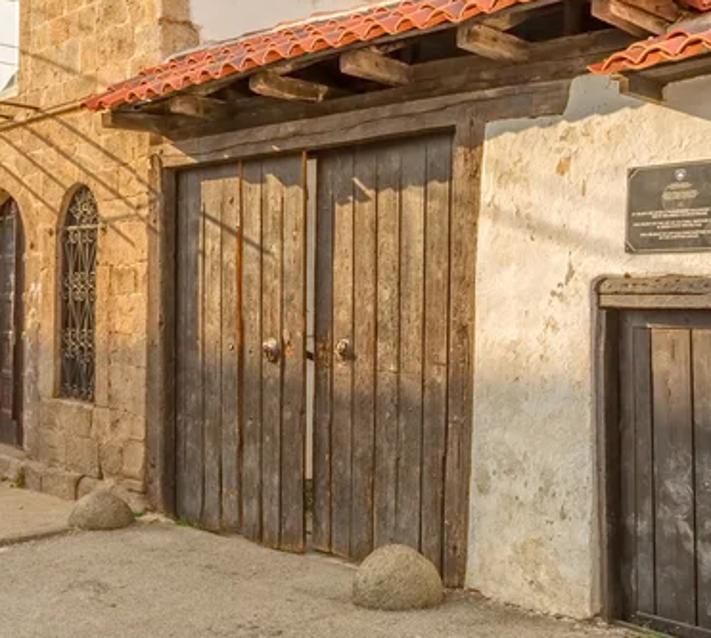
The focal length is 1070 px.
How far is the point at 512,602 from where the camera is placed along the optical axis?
576 centimetres

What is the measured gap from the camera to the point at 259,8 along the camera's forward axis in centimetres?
892

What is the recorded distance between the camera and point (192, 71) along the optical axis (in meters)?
6.76

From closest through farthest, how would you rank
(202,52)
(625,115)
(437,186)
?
(625,115)
(437,186)
(202,52)

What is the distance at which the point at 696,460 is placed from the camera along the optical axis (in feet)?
16.8

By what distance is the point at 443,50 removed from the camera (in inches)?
241

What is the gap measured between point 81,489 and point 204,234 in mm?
2456

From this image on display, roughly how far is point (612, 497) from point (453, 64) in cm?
251

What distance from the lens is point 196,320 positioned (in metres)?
7.90

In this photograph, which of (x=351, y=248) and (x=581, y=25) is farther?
(x=351, y=248)

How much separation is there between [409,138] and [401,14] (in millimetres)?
1056

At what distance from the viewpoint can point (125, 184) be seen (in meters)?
8.43

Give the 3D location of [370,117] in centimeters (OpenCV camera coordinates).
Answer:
(9, -122, 646)

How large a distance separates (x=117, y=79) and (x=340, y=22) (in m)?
2.98

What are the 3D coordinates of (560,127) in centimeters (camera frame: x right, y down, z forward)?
(105, -99, 554)

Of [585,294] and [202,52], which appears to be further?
[202,52]

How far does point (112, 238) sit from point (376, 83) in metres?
3.06

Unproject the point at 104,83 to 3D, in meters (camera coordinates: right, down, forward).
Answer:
(-2.08, -1.95, 8.70)

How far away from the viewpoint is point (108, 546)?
7.20 metres

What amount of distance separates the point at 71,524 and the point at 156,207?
2.40 m

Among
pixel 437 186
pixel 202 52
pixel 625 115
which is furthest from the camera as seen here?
pixel 202 52

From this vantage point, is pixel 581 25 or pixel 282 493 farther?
pixel 282 493

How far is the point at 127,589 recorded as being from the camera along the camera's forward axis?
6.21 meters
